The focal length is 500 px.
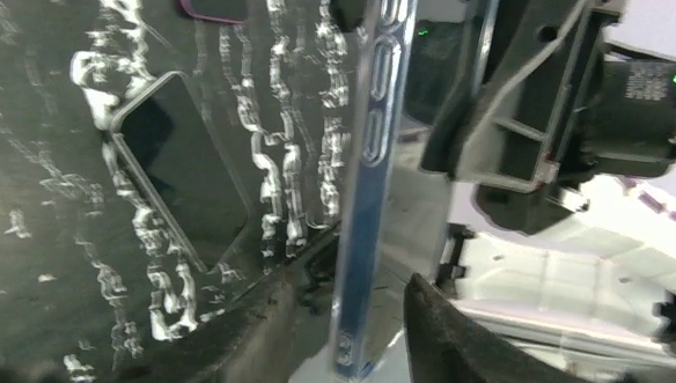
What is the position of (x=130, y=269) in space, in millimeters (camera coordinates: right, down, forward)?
(-139, 52, 337)

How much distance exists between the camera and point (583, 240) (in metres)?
0.375

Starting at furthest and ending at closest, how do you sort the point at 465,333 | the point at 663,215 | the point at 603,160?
1. the point at 663,215
2. the point at 603,160
3. the point at 465,333

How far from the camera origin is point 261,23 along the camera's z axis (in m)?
0.441

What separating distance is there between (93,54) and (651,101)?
0.318m

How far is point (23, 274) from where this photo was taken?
0.276 metres

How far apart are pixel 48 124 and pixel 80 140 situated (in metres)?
0.021

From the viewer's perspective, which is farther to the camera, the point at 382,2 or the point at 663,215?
the point at 663,215

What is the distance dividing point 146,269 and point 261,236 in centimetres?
13.0

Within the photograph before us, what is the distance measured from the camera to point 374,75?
111mm

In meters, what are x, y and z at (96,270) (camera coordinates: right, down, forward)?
(-0.151, 0.050, 0.315)

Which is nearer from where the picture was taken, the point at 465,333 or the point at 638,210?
the point at 465,333

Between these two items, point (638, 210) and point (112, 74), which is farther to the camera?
point (638, 210)

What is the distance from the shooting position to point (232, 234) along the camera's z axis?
425 mm

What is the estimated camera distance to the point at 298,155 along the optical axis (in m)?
0.505

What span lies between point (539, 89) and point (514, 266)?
0.325 m

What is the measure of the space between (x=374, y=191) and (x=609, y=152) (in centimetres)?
22.1

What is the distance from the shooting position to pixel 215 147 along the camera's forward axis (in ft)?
1.314

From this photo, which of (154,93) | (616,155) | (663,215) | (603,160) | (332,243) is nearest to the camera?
(616,155)

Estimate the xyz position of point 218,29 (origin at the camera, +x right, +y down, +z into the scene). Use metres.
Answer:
(-0.092, -0.125, 0.395)

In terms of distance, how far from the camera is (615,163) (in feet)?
0.996

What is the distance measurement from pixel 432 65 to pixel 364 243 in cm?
9.8

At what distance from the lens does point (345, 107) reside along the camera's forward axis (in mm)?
586
